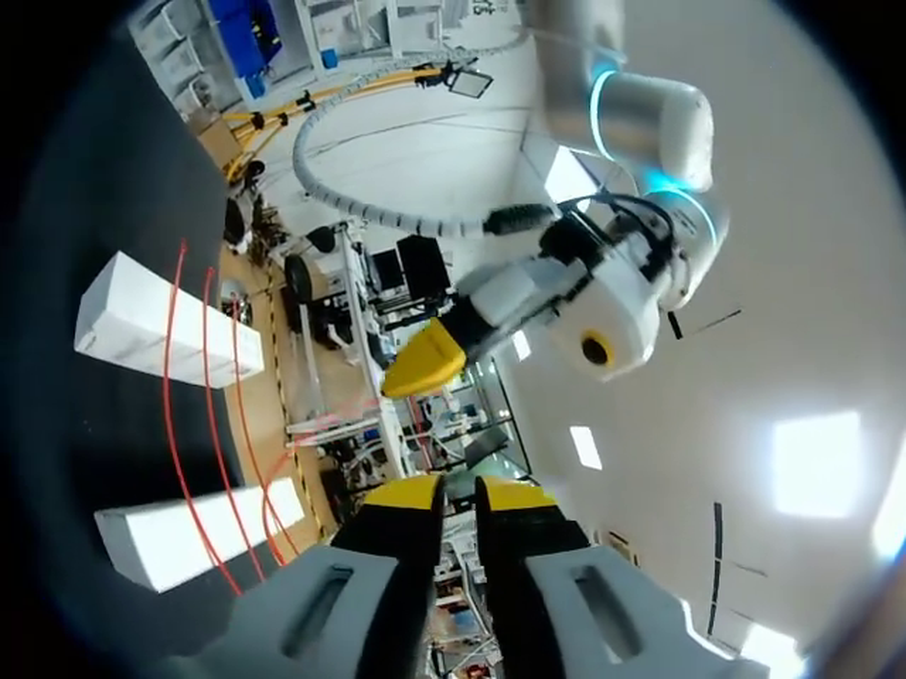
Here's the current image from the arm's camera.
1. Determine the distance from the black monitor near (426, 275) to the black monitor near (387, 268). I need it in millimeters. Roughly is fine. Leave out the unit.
381
